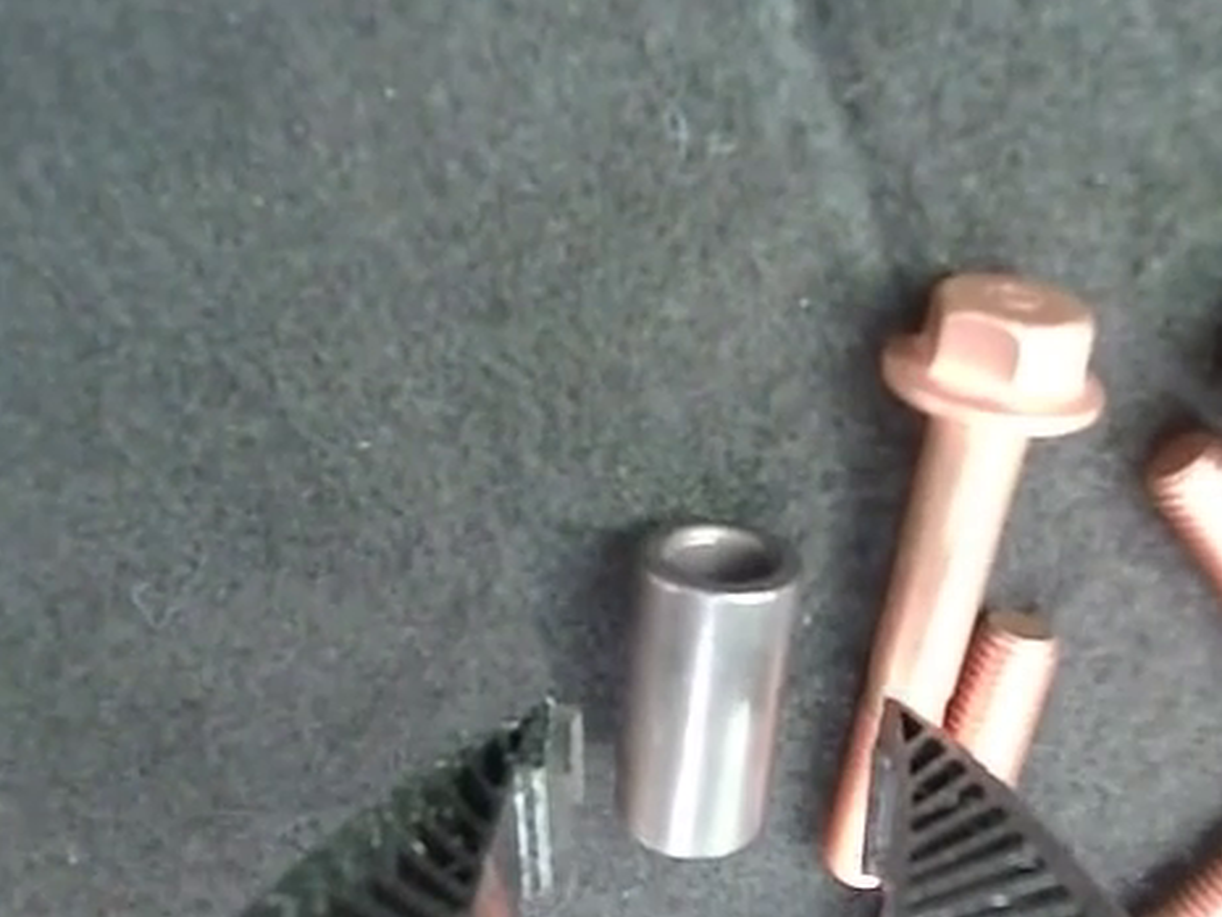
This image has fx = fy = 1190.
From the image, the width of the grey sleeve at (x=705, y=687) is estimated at 2 cm.
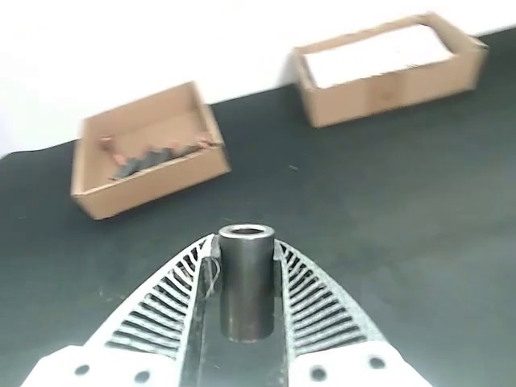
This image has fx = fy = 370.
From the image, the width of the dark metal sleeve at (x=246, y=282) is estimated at 2 cm.
